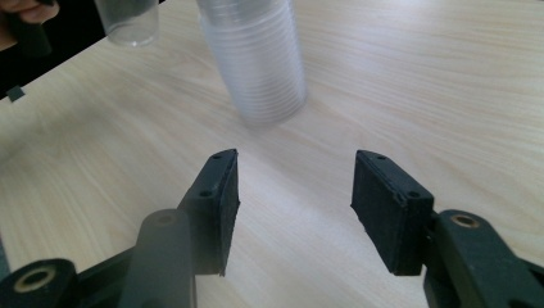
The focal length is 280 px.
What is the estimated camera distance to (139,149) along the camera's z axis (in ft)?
0.901

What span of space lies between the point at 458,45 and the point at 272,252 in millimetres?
254

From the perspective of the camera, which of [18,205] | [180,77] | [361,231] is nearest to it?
[361,231]

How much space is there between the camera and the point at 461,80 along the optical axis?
23.2 cm

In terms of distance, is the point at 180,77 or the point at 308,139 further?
the point at 180,77

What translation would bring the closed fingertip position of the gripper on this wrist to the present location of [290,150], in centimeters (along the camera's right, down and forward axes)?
(0.7, -0.9, 11.6)

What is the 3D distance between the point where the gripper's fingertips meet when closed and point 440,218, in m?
0.056

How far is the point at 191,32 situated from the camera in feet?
1.362

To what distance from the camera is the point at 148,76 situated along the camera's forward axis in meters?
0.363

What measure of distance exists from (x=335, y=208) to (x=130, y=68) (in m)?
0.351

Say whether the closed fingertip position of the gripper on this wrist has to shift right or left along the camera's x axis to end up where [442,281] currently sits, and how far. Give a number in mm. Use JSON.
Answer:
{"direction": "right", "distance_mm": 32}

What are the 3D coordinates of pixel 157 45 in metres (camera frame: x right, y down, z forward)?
(-0.171, -0.162, 0.416)

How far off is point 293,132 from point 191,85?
153 millimetres

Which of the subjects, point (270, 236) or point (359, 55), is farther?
point (359, 55)

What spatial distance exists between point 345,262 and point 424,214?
10.6cm

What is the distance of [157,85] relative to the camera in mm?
344

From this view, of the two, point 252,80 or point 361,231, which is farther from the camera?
point 252,80

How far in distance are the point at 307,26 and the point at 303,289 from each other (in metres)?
0.302

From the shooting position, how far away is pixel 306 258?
172mm

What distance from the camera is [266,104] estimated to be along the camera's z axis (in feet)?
0.768

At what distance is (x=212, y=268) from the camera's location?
77 mm

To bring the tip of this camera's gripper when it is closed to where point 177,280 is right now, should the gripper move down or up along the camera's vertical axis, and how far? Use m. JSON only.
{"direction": "down", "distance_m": 0.016}

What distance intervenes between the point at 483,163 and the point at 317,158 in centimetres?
11.0

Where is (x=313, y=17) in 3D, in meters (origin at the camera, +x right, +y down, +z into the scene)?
(0.054, -0.175, 0.357)

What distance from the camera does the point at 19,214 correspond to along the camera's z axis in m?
0.256

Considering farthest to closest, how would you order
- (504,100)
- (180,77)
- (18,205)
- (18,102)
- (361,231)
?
(18,102), (180,77), (18,205), (504,100), (361,231)

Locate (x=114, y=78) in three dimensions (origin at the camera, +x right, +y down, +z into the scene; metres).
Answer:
(-0.216, -0.103, 0.382)
